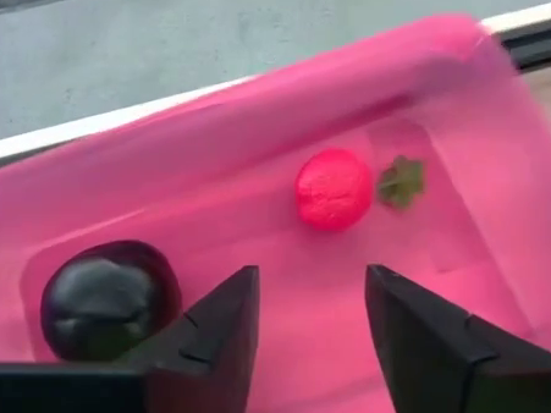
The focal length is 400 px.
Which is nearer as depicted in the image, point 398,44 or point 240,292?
point 240,292

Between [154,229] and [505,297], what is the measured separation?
18.1 centimetres

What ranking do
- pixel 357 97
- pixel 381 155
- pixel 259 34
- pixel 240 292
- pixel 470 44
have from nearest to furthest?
pixel 240 292 < pixel 470 44 < pixel 357 97 < pixel 381 155 < pixel 259 34

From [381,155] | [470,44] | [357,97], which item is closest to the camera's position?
[470,44]

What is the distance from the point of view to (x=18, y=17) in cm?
130.3

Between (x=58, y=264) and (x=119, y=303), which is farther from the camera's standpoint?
(x=58, y=264)

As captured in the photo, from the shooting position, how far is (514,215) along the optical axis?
0.182 metres

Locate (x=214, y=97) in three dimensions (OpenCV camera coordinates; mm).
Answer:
(-25, -44, 162)

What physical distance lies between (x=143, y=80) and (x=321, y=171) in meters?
1.178

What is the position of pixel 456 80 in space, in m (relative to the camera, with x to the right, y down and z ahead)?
(0.084, -0.059, 0.183)

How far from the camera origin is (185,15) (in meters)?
1.275

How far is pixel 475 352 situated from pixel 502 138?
14.2 cm

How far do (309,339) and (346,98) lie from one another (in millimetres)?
119

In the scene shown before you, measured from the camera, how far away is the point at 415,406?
0.253 feet

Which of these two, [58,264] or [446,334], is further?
[58,264]

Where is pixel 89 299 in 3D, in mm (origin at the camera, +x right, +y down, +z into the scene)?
(-69, 35, 146)

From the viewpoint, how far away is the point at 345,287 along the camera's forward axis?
19.8 centimetres

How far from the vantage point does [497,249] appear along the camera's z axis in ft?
0.651

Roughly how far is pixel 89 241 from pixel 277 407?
127 mm

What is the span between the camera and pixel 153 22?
4.175 feet

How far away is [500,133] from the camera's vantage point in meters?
0.173

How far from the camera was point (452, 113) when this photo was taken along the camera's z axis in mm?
197

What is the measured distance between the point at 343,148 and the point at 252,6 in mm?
1224
